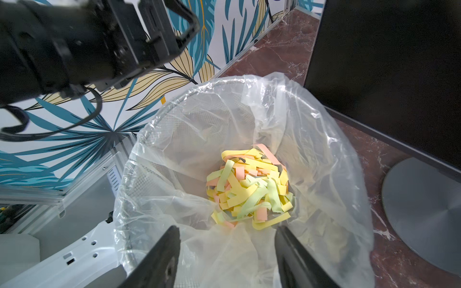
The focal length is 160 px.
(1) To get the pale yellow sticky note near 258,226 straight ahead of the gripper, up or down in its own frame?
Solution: Go down.
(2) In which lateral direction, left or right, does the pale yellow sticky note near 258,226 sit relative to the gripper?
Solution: From what I can see, right.
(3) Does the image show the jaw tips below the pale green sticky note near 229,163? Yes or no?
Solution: Yes.
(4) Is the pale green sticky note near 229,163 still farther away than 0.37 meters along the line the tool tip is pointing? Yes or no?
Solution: no
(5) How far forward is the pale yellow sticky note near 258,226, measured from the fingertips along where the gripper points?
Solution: 13.4 centimeters in the pointing direction.
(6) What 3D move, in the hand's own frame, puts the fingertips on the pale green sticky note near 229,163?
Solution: The gripper should go 0.4 centimeters to the right, 11.7 centimeters down and 24.4 centimeters forward.
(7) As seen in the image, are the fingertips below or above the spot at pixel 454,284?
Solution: In the image, the fingertips are above the spot at pixel 454,284.
